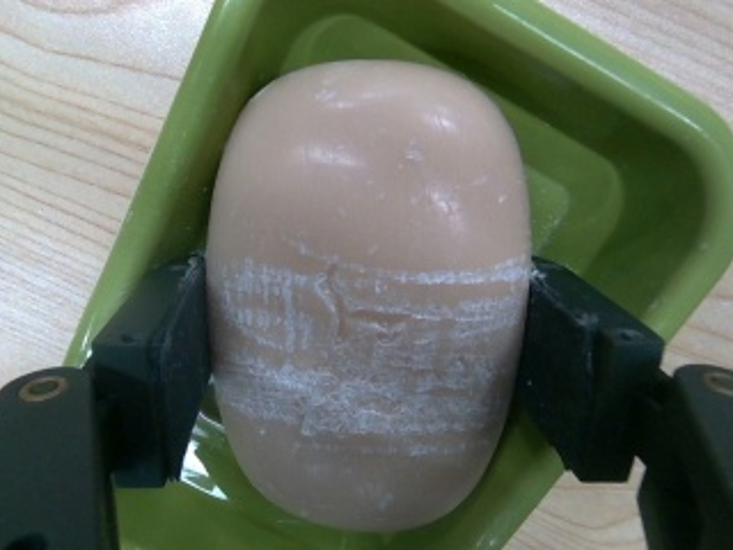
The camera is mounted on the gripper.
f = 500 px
**Check which of pixel (x=406, y=519) and pixel (x=253, y=521) is farther from the camera.**
pixel (x=253, y=521)

**Can you tell if pixel (x=262, y=338) is more than 0.062 m away from the camera?**
yep

**How far does pixel (x=610, y=271) lie from the point of view of this shot (meters)? Digits only.**
0.100

**Answer this for the image: pixel (x=402, y=406) closer to the camera than pixel (x=170, y=95)?**
yep

**Find the depth of pixel (x=699, y=173). Report lengths in meters. Digits only.**
0.080

